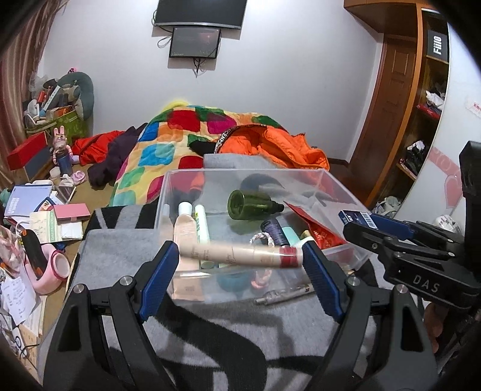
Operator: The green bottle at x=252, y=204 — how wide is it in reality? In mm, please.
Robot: 41
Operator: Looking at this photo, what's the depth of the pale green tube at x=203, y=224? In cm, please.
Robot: 24.3
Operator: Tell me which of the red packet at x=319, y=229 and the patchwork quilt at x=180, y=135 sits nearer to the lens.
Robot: red packet
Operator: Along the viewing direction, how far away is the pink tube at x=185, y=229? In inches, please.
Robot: 9.2
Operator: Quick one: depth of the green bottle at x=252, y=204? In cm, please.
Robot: 25.3
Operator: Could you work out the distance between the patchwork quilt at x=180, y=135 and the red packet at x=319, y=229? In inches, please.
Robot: 25.8
